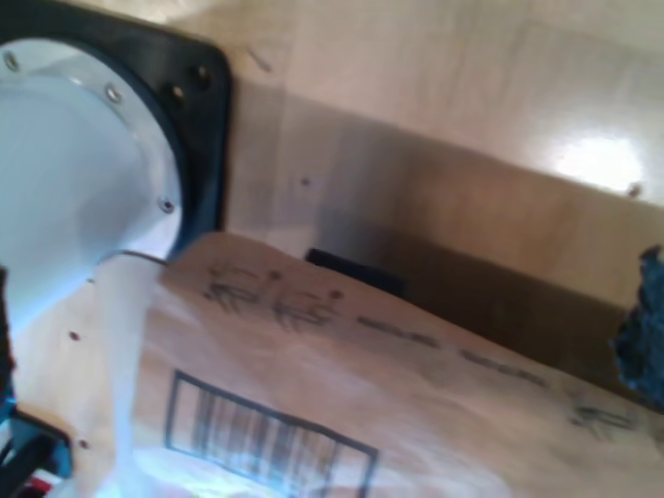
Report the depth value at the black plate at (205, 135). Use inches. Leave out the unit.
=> 11.2
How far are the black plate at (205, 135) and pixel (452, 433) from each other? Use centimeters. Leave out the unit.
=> 17.0
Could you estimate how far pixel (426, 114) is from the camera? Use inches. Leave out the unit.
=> 9.8
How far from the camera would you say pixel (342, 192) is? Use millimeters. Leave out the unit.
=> 277
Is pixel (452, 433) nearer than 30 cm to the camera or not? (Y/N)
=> Y.
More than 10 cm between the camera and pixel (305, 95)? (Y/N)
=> Y.
